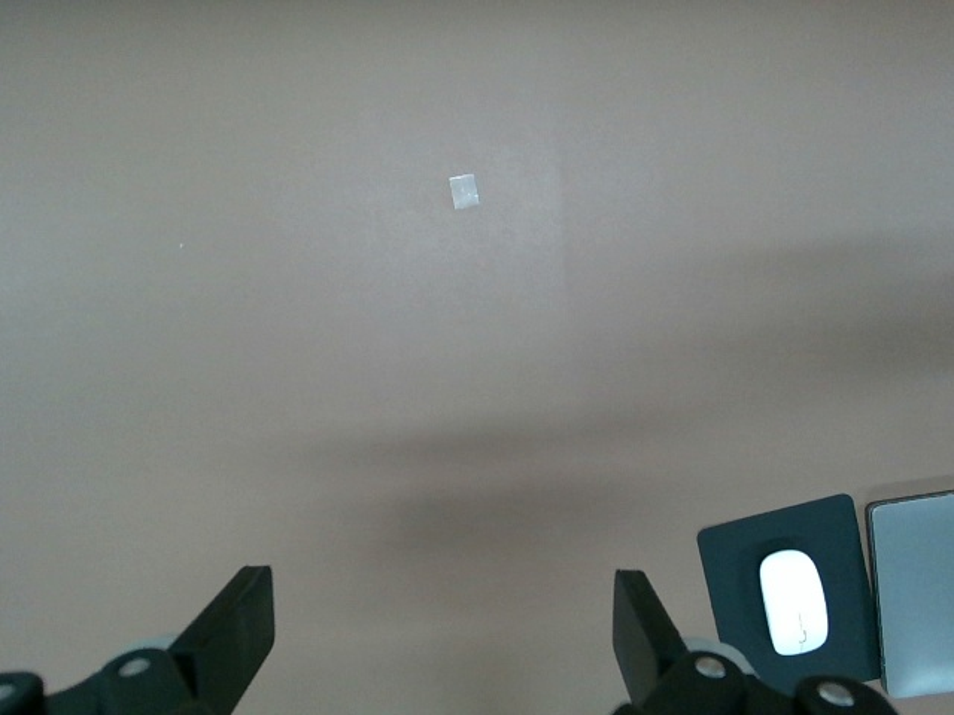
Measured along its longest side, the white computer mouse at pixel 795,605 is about 4.3 inches.
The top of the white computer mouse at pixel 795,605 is 0.8 inches above the table.
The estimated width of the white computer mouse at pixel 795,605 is 2.3 inches.
